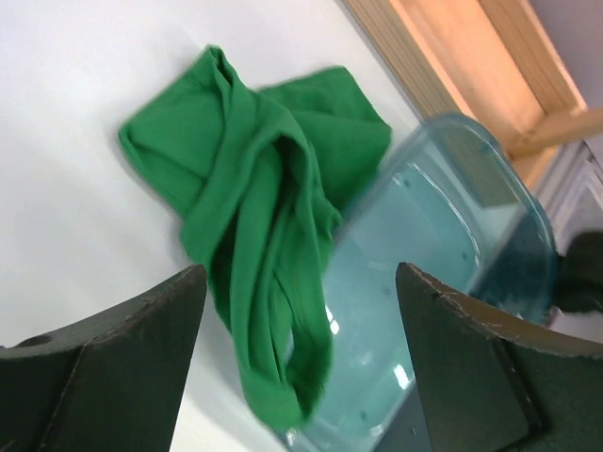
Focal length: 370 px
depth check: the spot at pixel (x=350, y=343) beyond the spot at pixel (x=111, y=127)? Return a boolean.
True

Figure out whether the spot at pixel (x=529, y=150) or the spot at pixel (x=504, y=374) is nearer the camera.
spot at pixel (x=504, y=374)

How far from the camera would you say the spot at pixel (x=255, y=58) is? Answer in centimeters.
38.3

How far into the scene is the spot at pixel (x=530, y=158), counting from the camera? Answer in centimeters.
50.5

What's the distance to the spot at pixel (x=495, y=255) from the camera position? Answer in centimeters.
49.8

